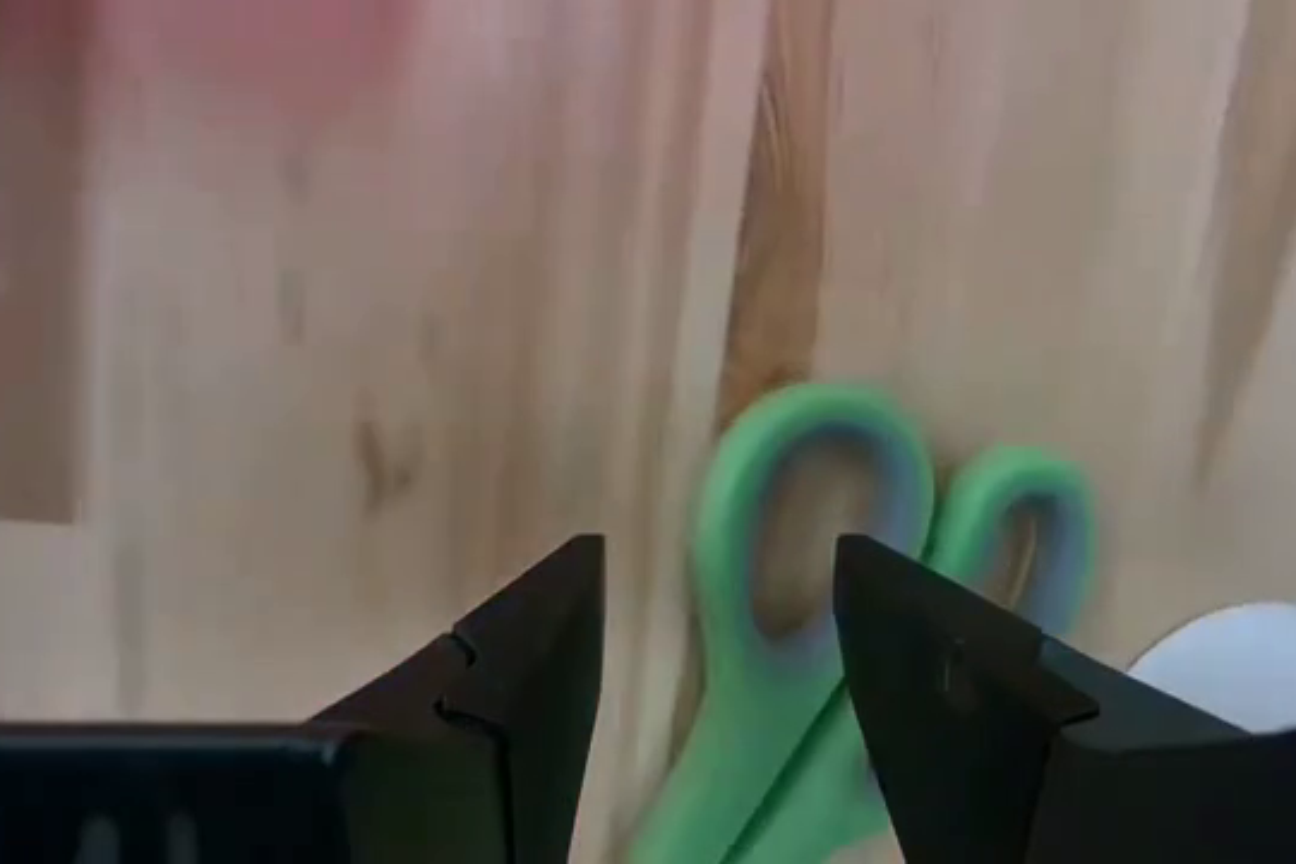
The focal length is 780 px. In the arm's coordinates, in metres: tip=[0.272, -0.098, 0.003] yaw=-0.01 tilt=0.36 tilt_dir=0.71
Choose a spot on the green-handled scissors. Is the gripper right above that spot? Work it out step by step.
Green-handled scissors: at (766, 800)
Spot straight below the gripper: (686, 536)
Error right in the picture ≈ 0.017 m
Error up in the picture ≈ -0.051 m
Picture right, in the arm's axes = (cos(yaw), sin(yaw)) = (cos(-0.01), sin(-0.01)) = (1.000, -0.010)
Picture up, in the arm's axes = (-sin(yaw), cos(yaw)) = (0.010, 1.000)
Move = error right · picture right + error up · picture up = 0.017 · (1.000, -0.010) + (-0.051) · (0.010, 1.000) = (0.016, -0.051) m
New position = tip + move = (0.272, -0.098) + (0.016, -0.051) = (0.288, -0.149) m
Distance to move = √(0.016² + (-0.051)²) = 0.053 m
Lined up (within 0.02 m)? 0.053 ≥ 0.02, so no
